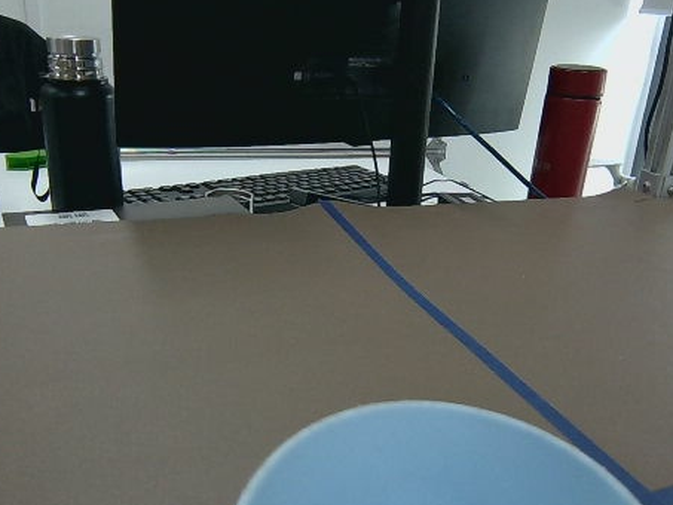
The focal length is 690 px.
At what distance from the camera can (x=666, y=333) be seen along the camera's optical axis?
42.0cm

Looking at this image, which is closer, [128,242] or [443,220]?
[128,242]

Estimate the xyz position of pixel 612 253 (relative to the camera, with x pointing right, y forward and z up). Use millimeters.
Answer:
(226, 554, -1)

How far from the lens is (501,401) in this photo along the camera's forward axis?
0.335 metres

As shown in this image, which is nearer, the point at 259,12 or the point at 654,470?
the point at 654,470

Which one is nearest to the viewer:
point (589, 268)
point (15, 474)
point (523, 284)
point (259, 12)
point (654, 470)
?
point (15, 474)

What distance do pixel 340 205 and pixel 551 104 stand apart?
30.7cm

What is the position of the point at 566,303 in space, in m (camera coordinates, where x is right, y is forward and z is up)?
(0.155, 0.455, -0.034)

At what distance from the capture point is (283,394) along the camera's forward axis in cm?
33.1

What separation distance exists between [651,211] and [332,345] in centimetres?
44.7

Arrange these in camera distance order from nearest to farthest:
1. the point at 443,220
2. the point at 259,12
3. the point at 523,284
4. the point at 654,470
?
the point at 654,470 < the point at 523,284 < the point at 443,220 < the point at 259,12

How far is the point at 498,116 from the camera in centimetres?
87.4

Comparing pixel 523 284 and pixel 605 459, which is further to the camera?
pixel 523 284

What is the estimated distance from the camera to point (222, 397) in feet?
1.066

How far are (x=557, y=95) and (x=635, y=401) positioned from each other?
0.497m

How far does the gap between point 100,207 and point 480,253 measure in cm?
38.6

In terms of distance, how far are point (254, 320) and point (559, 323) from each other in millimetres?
189

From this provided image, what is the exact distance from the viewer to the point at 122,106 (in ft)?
2.065

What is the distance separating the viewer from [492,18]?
803mm

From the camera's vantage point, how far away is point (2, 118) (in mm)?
1284

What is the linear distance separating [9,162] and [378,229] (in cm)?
70.9

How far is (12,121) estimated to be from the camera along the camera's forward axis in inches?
51.01

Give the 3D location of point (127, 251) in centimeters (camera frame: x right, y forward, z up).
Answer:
(-14.8, 49.1, 0.0)
